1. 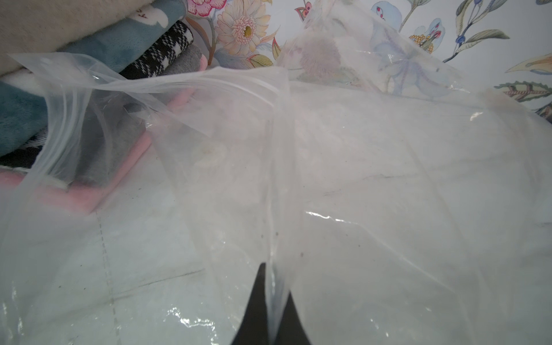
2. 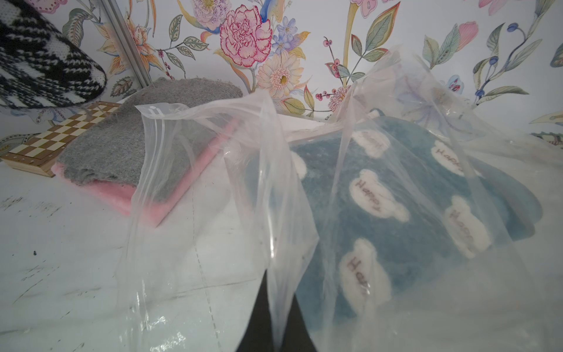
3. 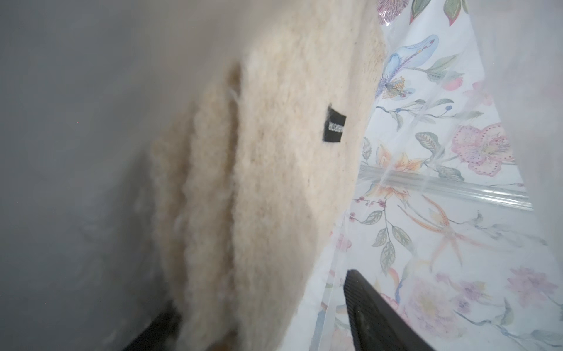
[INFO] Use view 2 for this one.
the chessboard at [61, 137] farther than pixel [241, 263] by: 18.8 centimetres
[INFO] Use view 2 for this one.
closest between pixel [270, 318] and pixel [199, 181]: pixel [270, 318]
